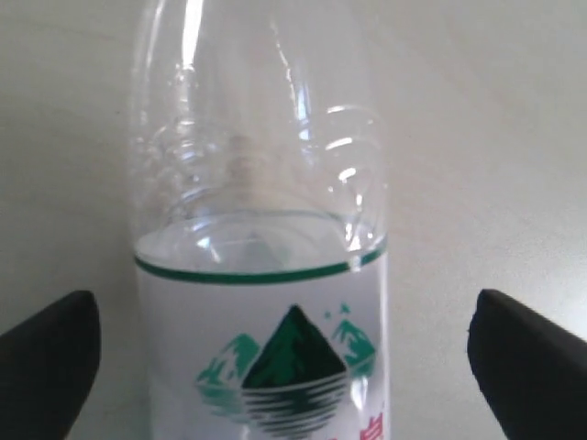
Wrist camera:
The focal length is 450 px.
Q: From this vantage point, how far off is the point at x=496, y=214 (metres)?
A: 0.19 metres
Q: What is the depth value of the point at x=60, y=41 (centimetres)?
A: 12 centimetres
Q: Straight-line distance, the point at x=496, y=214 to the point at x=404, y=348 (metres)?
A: 0.07 metres
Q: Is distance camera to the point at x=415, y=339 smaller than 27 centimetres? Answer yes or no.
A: yes
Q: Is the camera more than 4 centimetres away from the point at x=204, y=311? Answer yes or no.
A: yes
